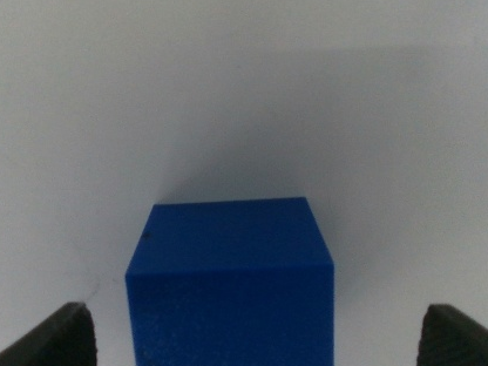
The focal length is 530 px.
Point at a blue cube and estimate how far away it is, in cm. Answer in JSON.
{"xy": [232, 300], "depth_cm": 13.7}
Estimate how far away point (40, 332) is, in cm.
9.9
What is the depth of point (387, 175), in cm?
17.1
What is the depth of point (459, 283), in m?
0.19
